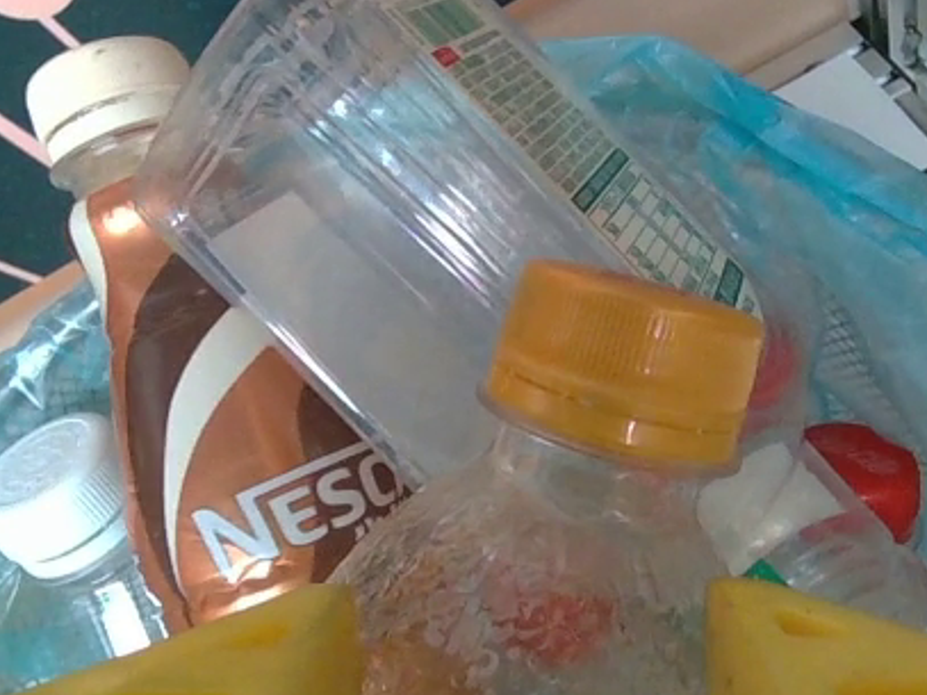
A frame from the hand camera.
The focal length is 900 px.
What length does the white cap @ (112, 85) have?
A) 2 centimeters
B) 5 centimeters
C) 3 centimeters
C)

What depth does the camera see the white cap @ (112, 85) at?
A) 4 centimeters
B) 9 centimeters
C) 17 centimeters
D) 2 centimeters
C)

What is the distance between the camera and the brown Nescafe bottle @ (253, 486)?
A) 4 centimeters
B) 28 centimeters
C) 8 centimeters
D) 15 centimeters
D)

